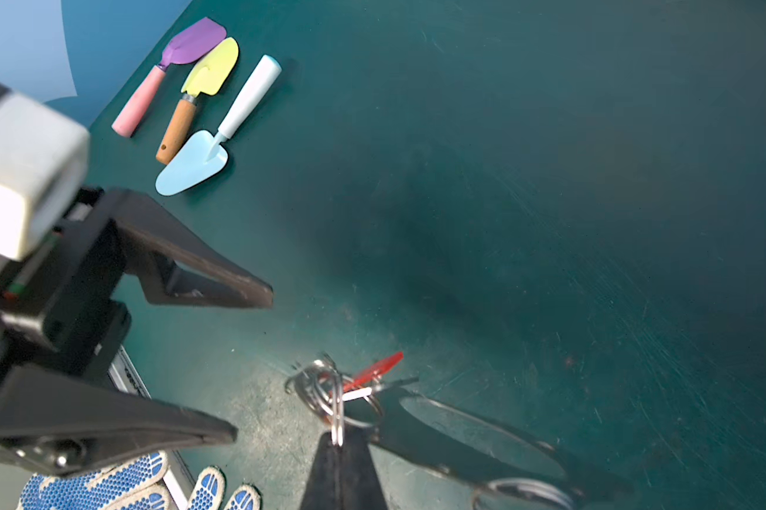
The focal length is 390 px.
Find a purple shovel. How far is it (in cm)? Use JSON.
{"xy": [202, 36], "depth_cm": 56.5}
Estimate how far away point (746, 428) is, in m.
0.243
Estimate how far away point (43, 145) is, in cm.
10.7
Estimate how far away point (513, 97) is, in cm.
36.9
